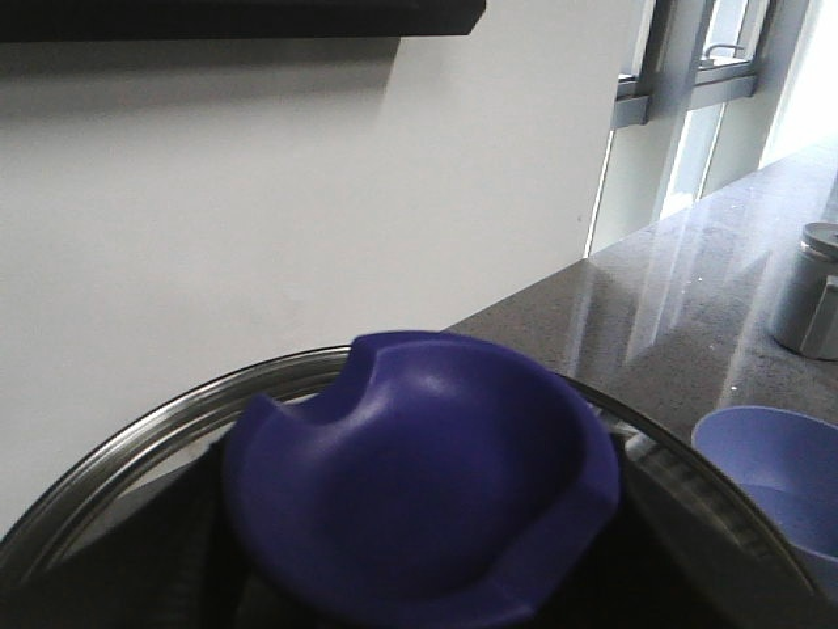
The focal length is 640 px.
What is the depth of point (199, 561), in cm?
9.4
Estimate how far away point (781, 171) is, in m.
1.29
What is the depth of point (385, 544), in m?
0.10
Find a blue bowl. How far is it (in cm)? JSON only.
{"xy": [428, 494], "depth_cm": 10.4}
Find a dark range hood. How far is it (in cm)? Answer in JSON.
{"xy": [216, 22], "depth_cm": 29.4}
